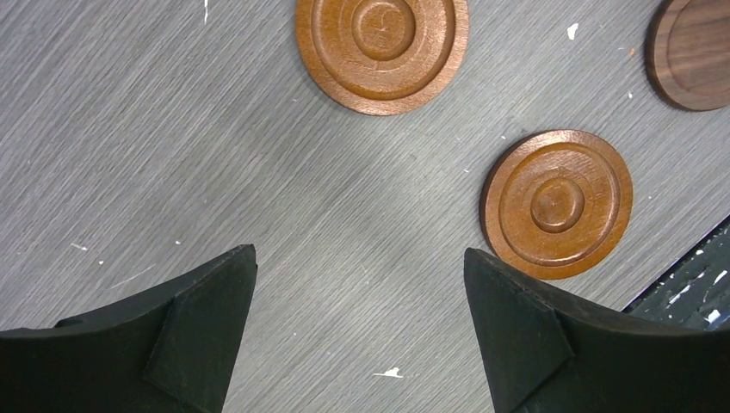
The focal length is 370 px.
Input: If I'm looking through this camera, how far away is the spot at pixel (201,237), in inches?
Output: 10.3 inches
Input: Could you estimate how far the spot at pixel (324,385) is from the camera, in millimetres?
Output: 292 millimetres
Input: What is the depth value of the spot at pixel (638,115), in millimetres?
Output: 264 millimetres
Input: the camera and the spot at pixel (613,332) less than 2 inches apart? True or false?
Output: False
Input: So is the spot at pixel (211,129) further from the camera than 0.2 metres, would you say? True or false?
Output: True
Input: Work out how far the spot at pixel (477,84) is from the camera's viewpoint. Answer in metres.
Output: 0.253 metres
